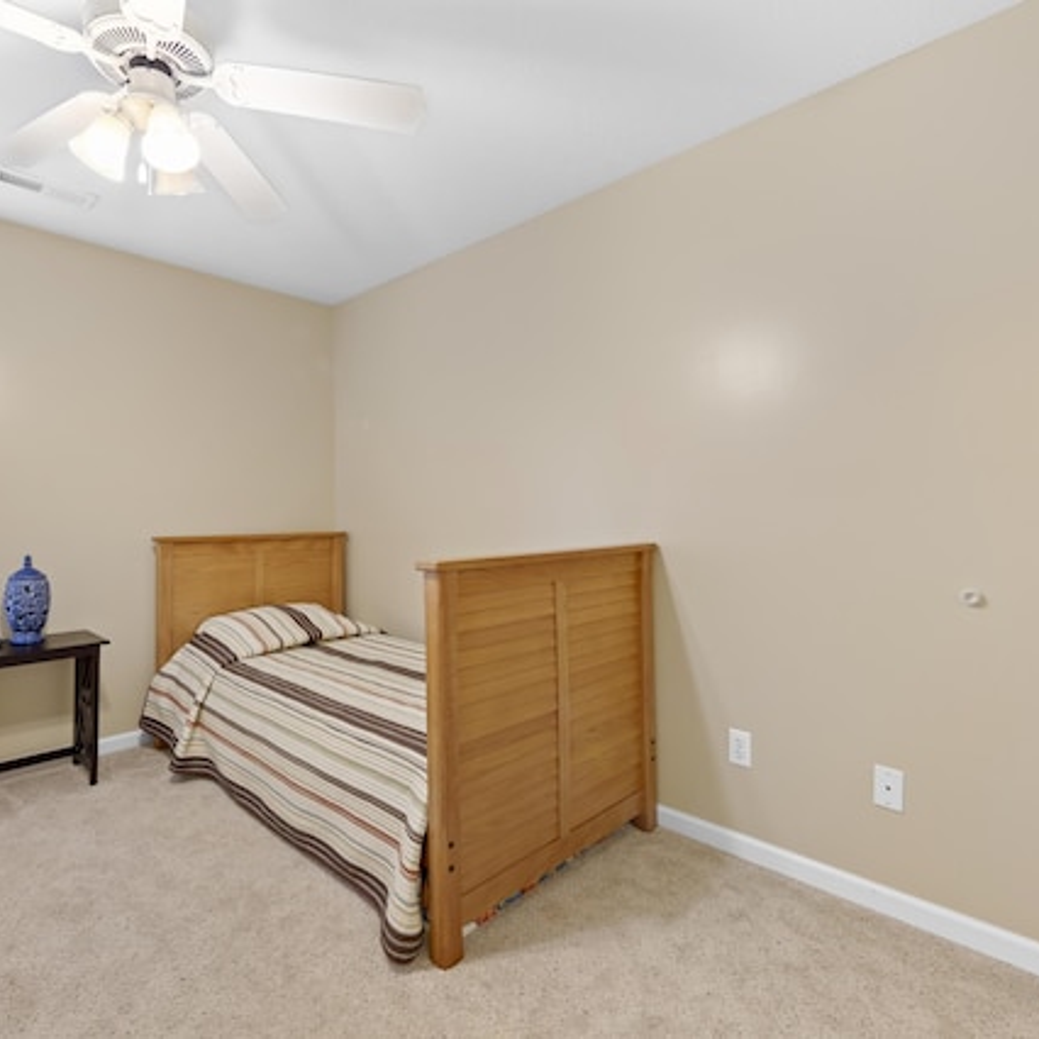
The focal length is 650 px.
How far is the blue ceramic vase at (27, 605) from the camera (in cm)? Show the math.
Endpoints: (27, 554), (27, 645)
Real size ≈ 37.5 cm
Size in pixels = 645 − 554 = 91 px
Depth = focal length × real size / size in pixels = 650 × 37.5 / 91 = 267.9 cm
